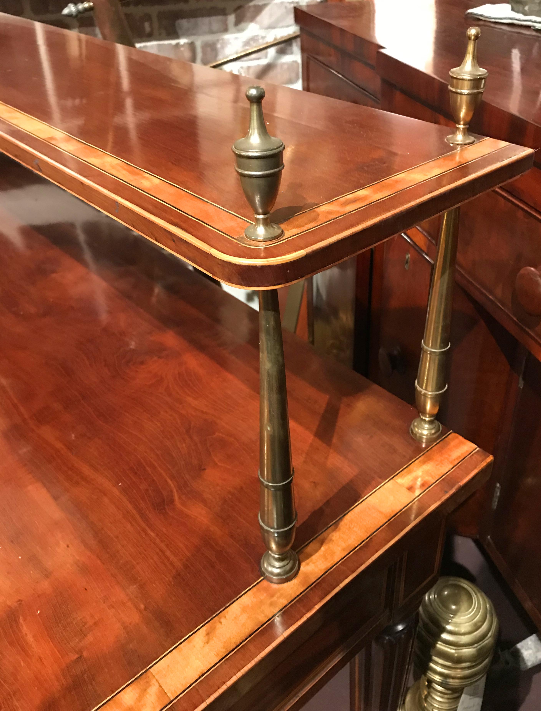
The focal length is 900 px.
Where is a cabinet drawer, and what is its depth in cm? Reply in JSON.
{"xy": [333, 84], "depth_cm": 155.4}
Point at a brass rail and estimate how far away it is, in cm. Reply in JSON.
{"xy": [254, 50], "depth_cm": 182.0}
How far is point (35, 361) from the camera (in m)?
1.196
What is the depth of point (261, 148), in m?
0.774
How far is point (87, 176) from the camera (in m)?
0.887
